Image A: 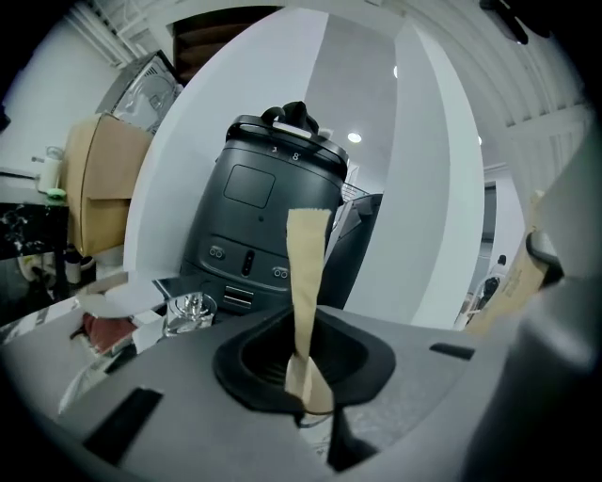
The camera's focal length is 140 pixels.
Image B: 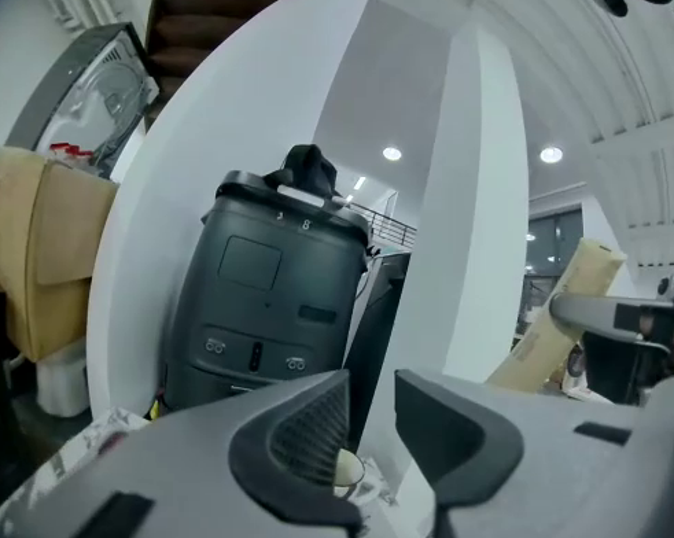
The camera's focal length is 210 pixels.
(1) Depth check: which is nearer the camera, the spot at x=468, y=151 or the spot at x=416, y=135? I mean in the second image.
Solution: the spot at x=468, y=151
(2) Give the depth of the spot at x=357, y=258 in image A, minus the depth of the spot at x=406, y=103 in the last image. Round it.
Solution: -300 cm
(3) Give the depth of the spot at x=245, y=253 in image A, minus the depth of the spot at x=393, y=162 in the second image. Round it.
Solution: -505 cm
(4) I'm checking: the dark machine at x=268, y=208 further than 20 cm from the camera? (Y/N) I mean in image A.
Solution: Y
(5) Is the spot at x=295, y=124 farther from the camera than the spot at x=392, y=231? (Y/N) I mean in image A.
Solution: Y
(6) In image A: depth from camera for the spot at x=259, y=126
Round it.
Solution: ~38 cm
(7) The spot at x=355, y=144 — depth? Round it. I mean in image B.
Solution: ~530 cm
